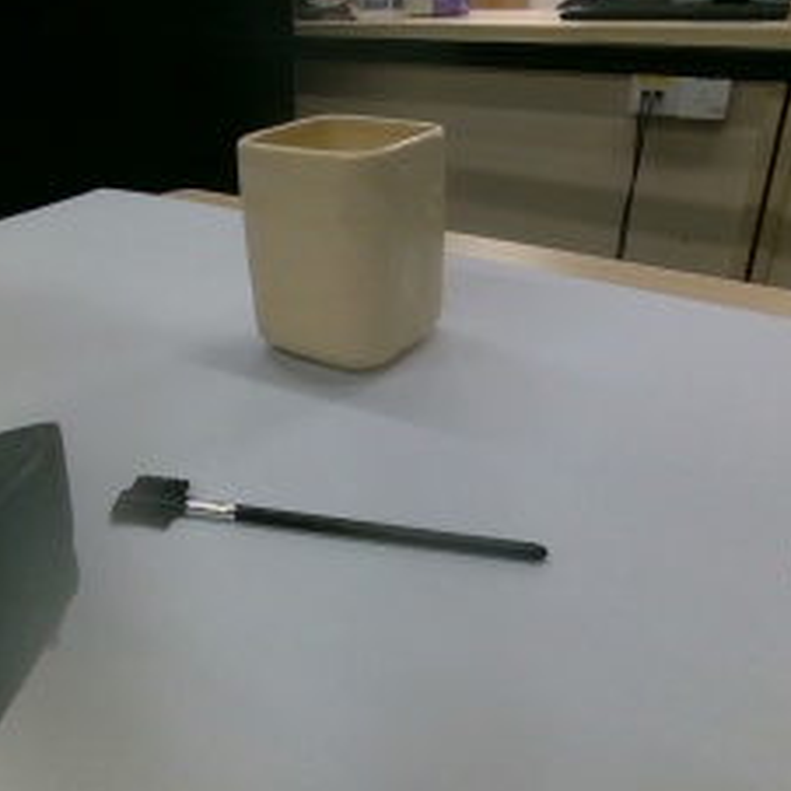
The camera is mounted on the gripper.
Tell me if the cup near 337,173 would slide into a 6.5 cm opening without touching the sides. No
